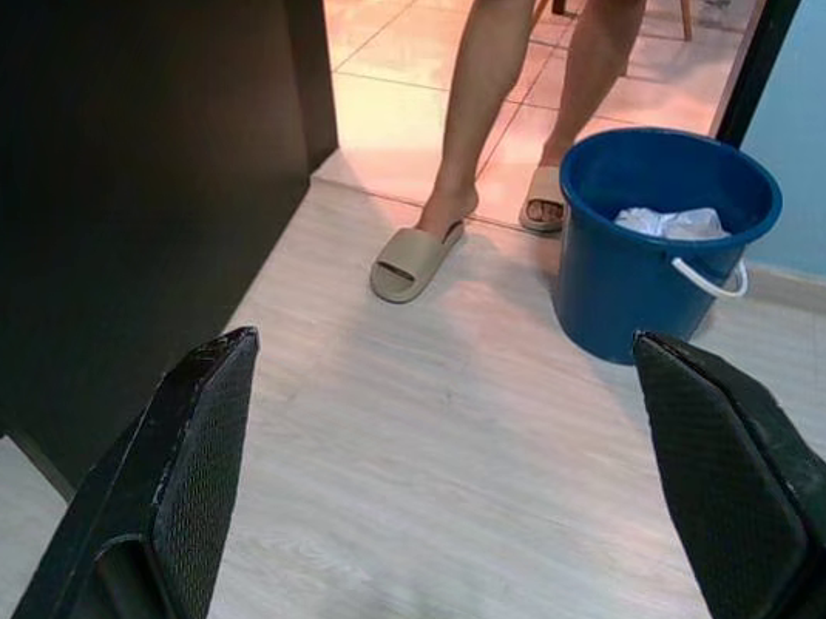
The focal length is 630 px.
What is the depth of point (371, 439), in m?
0.86
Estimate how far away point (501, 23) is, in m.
0.93
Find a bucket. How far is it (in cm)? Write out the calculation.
Pixel: (661, 241)
Endpoints: (563, 240), (743, 254)
Span in pixels = √((743 − 563)² + (254 − 240)²) = 181 px
True span ≈ 22.4 cm
Depth = focal length × true span / span in pixels = 630 × 22.4 / 181 = 78.0 cm
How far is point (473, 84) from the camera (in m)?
0.98
